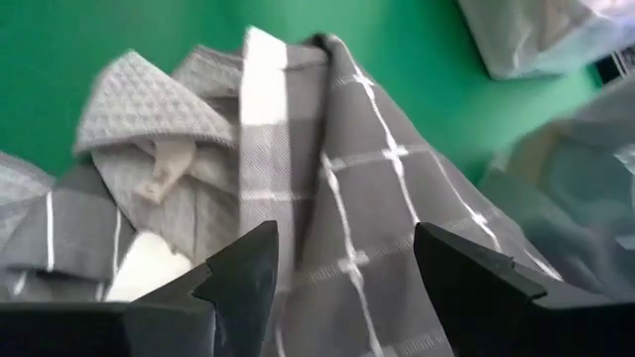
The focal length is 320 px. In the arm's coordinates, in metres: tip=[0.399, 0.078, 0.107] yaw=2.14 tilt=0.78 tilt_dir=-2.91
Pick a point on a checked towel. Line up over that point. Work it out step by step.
Checked towel: at (367, 247)
Where the gripper would land: (341, 239)
Error right in the image ≈ 0.009 m
Error up in the image ≈ -0.003 m
Image right, in the arm's axes = (cos(yaw), sin(yaw)) = (cos(2.14), sin(2.14)) = (-0.539, 0.842)
Image up, in the arm's axes = (-sin(yaw), cos(yaw)) = (-0.842, -0.539)
Move = error right × image right + error up × image up = 0.009 × (-0.539, 0.842) + (-0.003) × (-0.842, -0.539) = (-0.002, 0.009) m
New position = tip + move = (0.399, 0.078) + (-0.002, 0.009) = (0.397, 0.087) m
Length of the move = √((-0.002)² + 0.009²) = 0.009 m
Already lined up (within 0.02 m)? 0.009 < 0.02, so yes
